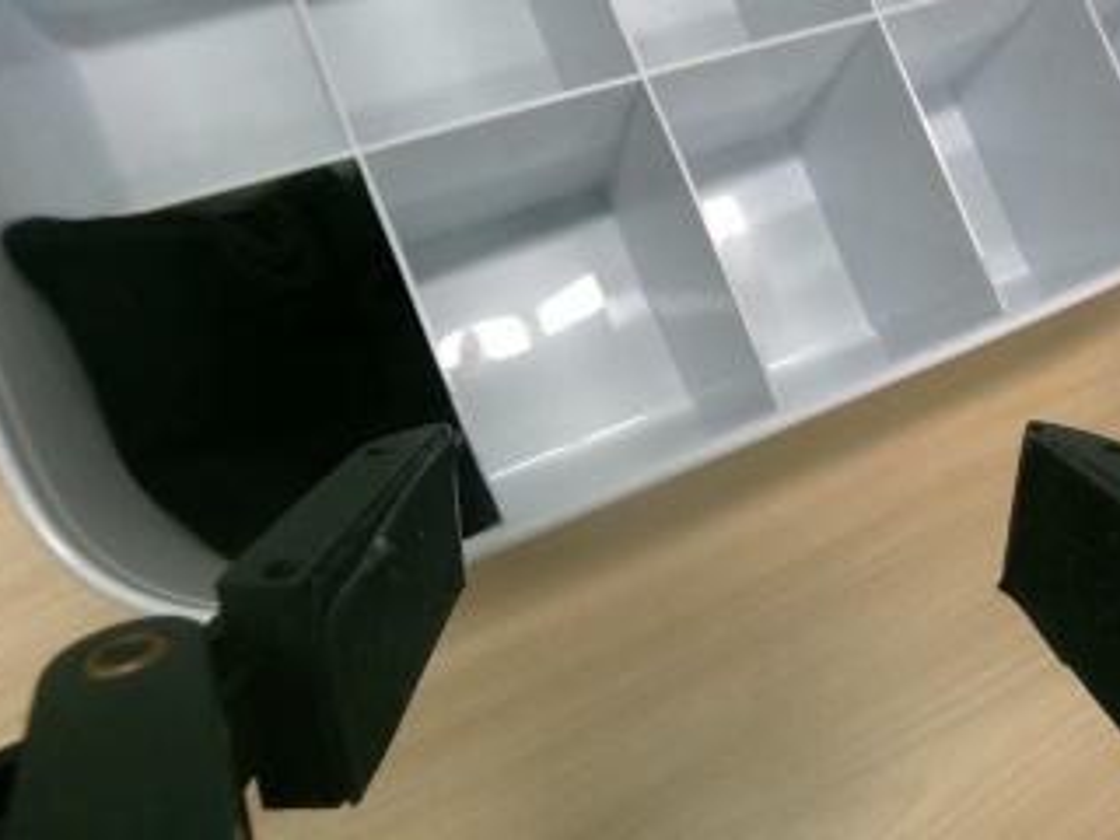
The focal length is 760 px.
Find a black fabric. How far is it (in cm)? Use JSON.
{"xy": [236, 313], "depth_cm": 13.7}
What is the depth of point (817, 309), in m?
0.226
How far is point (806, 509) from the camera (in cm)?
22.0
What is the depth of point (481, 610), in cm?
19.5
